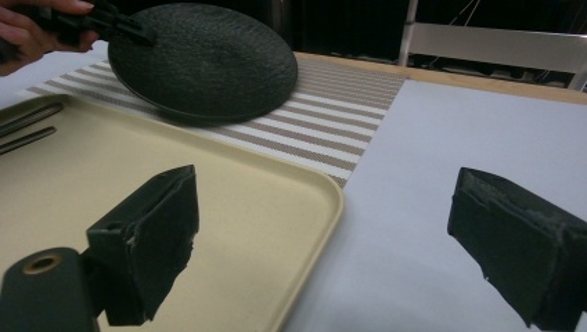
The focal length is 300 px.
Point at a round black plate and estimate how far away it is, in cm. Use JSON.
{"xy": [215, 72], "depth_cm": 35.6}
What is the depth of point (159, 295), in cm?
7.2
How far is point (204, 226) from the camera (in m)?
0.200
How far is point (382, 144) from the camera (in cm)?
27.0
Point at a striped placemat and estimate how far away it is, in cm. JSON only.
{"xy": [316, 132], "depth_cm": 29.0}
